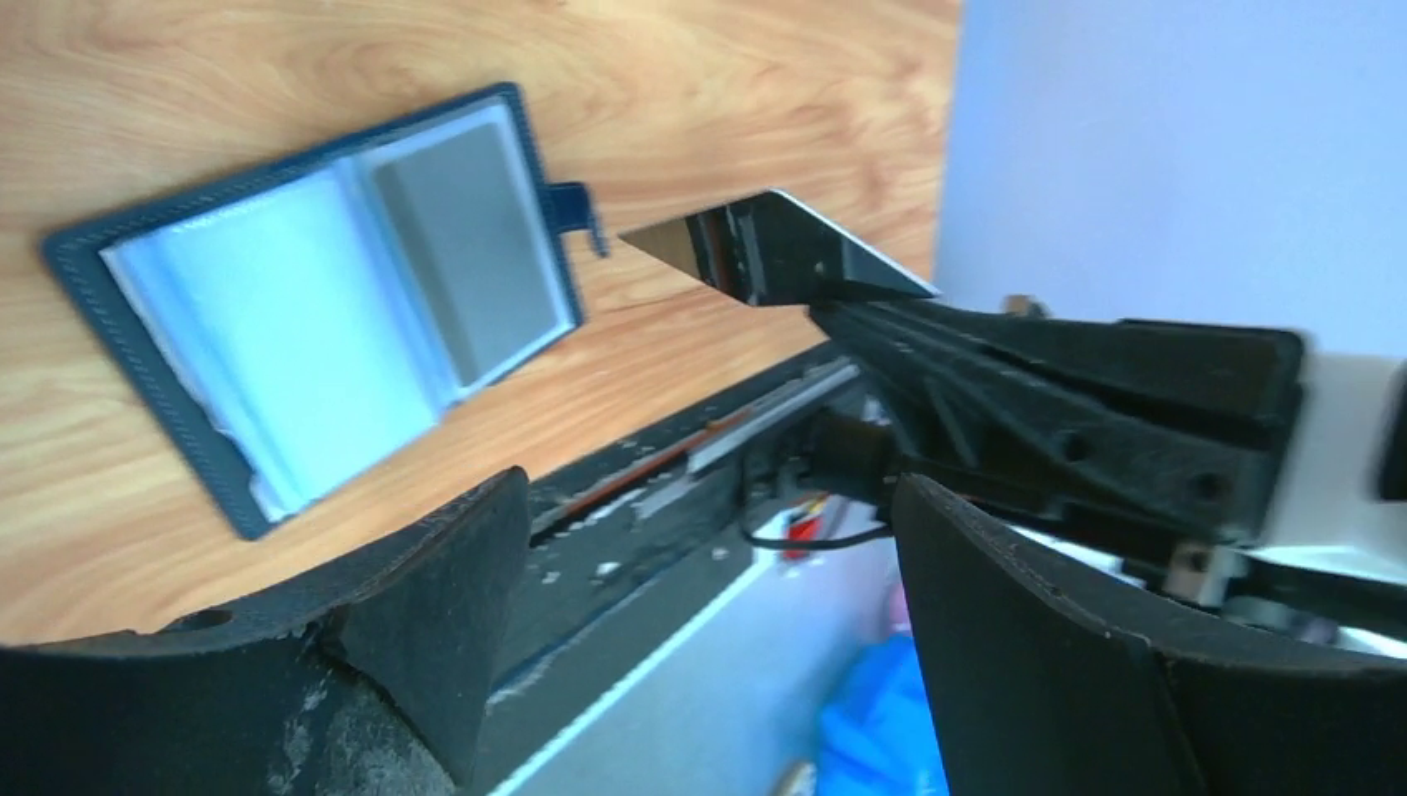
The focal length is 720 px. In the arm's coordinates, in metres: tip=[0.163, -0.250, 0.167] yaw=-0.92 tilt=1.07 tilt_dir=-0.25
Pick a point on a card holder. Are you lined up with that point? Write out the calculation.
Card holder: pixel (314, 297)
Going straight down, the gripper lands at: (330, 372)
Gap right in the image ≈ -0.002 m
Gap up in the image ≈ 0.024 m
Image right, in the arm's axes = (cos(yaw), sin(yaw)) = (cos(-0.92), sin(-0.92)) = (0.606, -0.796)
Image up, in the arm's axes = (-sin(yaw), cos(yaw)) = (0.796, 0.606)
Move = gap right × image right + gap up × image up = -0.002 × (0.606, -0.796) + 0.024 × (0.796, 0.606) = (0.018, 0.016) m
Goal = tip + move = (0.163, -0.250) + (0.018, 0.016) = (0.181, -0.234) m
Length of the move = √(0.018² + 0.016²) = 0.024 m
Lined up (within 0.02 m)? 0.024 ≥ 0.02, so no
